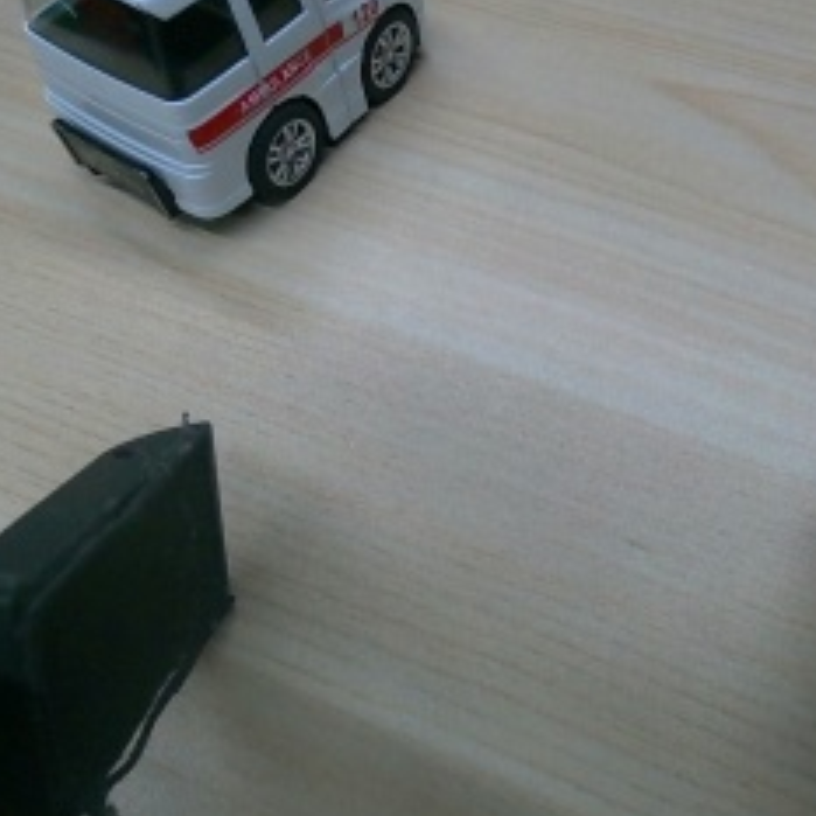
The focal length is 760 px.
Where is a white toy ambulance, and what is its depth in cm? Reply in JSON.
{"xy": [208, 78], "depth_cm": 10.8}
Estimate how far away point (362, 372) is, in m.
0.115
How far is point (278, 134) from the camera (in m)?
0.121
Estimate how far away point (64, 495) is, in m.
0.068
